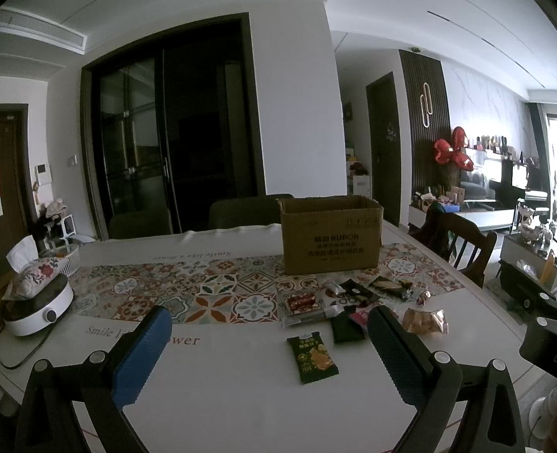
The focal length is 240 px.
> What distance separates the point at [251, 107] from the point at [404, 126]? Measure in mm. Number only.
1940
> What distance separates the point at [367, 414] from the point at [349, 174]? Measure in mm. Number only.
4007
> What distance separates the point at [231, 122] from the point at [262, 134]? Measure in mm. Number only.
308
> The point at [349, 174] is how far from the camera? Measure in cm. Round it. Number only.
388
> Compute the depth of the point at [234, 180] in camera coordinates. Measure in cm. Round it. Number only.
176
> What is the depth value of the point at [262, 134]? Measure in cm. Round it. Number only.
154
